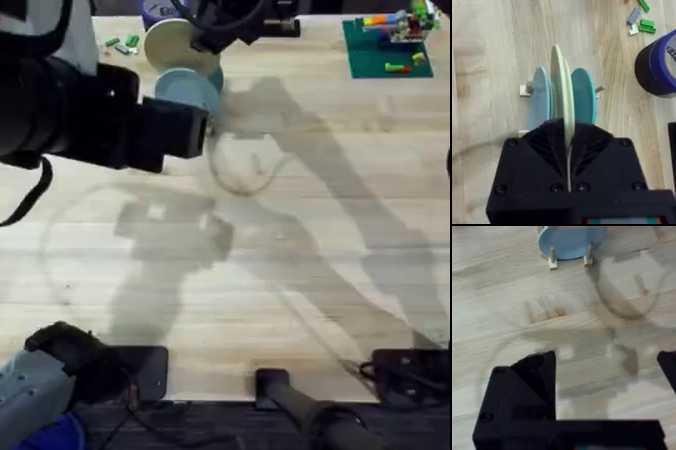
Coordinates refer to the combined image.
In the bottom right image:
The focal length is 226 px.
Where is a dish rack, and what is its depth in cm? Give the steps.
Pixel: (570, 257)
Endpoints: (539, 248), (596, 248)
Span in the image = 596 − 539 = 57 px
True span ≈ 10.4 cm
Depth = focal length × true span / span in the image = 226 × 10.4 / 57 = 41.2 cm
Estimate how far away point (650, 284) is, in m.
0.443
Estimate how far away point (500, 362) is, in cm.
43.9
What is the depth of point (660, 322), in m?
0.440
